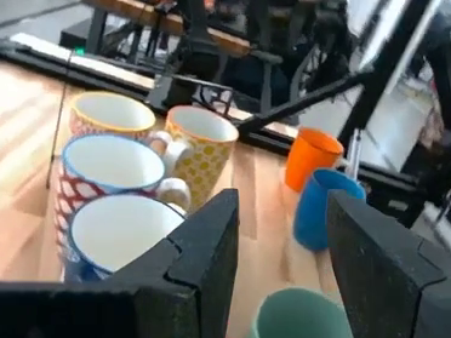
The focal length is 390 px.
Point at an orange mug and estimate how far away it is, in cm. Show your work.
Pixel: (315, 149)
Edge pixels: (296, 190), (325, 133)
Apparent size = sqrt((325 - 296)**2 + (190 - 133)**2) = 64 px
Real size ~ 11.7 cm
Depth = focal length * real size / apparent size = 390 * 11.7 / 64 = 71.3 cm
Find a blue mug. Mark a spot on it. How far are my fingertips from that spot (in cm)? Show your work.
Where the fingertips would meet: at (288, 207), depth ~ 11.0 cm
Blue mug: at (313, 233), depth ~ 56.8 cm
Ahead = object depth - fingertip depth = 56.8 - 11.0 = 45.8 cm
Right of the fingertips ~ 7.8 cm
Down from the fingertips ~ 11.7 cm
Straight-line distance = sqrt(ahead**2 + right**2 + down**2) = sqrt(45.8**2 + 7.8**2 + 11.7**2) = 47.9 cm
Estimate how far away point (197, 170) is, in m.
0.446
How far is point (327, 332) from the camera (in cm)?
28.9
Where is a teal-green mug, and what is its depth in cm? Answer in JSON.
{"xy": [302, 324], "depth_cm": 29.4}
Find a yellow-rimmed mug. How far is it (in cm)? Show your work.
Pixel: (106, 112)
Edge pixels: (71, 112), (155, 117)
Apparent size = sqrt((155 - 71)**2 + (117 - 112)**2) = 84 px
Real size ~ 8.6 cm
Depth = focal length * real size / apparent size = 390 * 8.6 / 84 = 39.9 cm
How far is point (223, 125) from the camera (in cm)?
48.1
